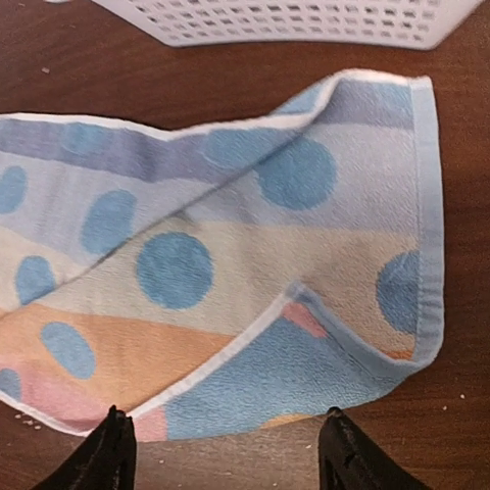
Input: Which half of the photo would a careless crop have to discard to lose the part of the basket located at (417,25), left or right?
Output: right
Input: As a diptych made by cutting this image in two, which panel omits the part of the basket located at (417,25), left or right?
Output: left
